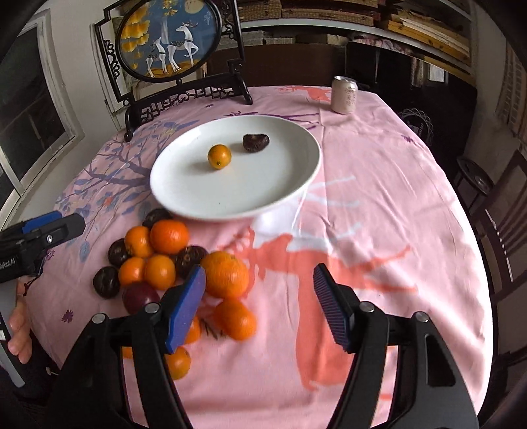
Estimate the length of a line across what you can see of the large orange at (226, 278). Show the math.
Real size ≈ 4.1 cm
Edge pixels: (221, 250), (230, 297)
Apparent size = √((230 - 221)² + (297 - 250)²) = 48 px
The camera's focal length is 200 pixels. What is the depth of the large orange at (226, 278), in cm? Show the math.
Depth = focal length · real size / apparent size = 200 · 4.1 / 48 = 17.1 cm
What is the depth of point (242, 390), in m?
0.123
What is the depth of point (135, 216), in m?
0.265
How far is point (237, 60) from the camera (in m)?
0.455
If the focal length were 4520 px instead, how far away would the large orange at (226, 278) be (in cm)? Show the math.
Depth = focal length · real size / apparent size = 4520 · 4.1 / 48 = 386.1 cm
